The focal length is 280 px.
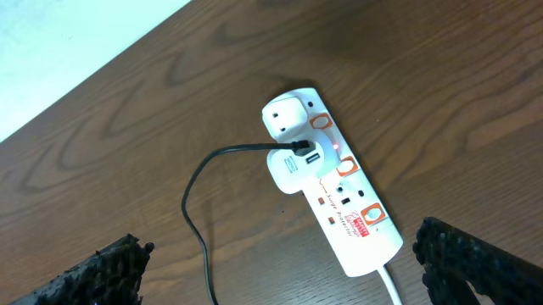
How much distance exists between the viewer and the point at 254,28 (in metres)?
0.36

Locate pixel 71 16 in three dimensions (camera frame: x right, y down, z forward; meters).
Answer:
(-0.251, -0.171, 0.346)

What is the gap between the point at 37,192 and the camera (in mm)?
456

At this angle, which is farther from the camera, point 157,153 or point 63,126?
point 63,126

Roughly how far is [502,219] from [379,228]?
11.6 cm

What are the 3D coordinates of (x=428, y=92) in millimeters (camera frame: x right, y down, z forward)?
(171, -63, 293)

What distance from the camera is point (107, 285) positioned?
0.251 ft

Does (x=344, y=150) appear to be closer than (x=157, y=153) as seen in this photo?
Yes

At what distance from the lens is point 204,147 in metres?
0.37

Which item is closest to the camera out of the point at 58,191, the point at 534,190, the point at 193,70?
the point at 534,190

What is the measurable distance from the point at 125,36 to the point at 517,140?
504 mm

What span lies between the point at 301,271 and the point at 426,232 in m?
0.26

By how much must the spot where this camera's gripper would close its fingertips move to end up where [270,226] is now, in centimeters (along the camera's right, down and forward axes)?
(0.2, 5.6, 23.4)

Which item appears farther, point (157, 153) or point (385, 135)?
point (157, 153)

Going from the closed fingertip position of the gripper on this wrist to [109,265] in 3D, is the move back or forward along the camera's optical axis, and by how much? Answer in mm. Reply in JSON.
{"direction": "back", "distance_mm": 17}

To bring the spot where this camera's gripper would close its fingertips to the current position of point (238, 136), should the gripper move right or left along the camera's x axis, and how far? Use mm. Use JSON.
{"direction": "left", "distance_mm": 38}

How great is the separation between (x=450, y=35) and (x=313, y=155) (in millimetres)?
201

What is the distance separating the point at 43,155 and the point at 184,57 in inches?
11.96

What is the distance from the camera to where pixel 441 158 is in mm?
283

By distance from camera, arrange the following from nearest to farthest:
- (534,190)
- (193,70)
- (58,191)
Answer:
(534,190) < (193,70) < (58,191)

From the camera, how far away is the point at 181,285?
357 millimetres

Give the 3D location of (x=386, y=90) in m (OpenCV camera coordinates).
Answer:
(0.131, -0.068, 0.306)

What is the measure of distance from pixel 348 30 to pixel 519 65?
17.4 centimetres

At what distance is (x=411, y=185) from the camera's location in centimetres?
28.8

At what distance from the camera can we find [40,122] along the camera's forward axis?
47.1cm

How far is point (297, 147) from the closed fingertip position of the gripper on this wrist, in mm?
171

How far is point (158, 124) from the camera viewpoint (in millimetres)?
395
